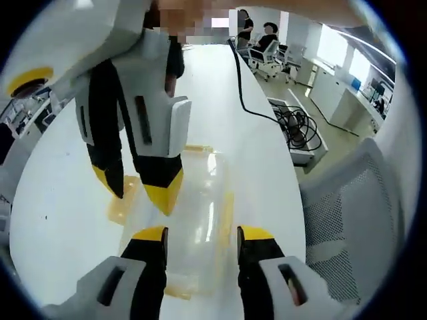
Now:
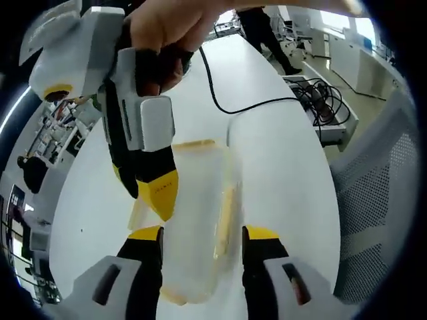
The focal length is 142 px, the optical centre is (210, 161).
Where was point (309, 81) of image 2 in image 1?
[289, 107]
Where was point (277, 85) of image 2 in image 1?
[261, 106]
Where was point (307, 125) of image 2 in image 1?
[282, 148]
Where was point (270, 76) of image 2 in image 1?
[257, 96]
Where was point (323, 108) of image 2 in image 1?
[296, 134]
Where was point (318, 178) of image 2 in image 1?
[287, 194]
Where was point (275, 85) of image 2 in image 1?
[260, 106]
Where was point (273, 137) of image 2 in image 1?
[253, 153]
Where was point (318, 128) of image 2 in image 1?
[289, 151]
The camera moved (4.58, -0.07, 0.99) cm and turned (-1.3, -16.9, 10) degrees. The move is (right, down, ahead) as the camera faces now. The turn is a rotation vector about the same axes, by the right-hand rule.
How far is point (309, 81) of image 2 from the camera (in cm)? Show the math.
In image 1: (289, 107)
Lens distortion: too large to triangulate
Depth ≈ 38.2 cm
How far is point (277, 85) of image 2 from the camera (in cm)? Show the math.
In image 1: (261, 106)
Lens distortion: too large to triangulate
Depth ≈ 30.5 cm
